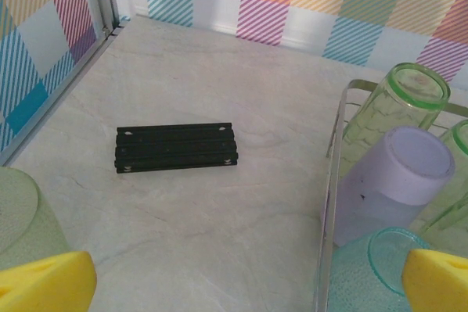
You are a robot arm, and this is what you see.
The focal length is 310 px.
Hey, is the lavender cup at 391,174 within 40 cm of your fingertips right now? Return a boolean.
True
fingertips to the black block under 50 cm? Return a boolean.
True
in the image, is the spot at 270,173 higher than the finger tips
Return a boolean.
True
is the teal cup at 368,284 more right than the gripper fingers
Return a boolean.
True
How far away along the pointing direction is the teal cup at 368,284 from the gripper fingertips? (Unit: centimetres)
8.8
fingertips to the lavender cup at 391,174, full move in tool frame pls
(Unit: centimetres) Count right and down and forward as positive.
11.5, 5.0, 14.1
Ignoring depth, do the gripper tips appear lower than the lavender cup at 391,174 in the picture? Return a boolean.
True
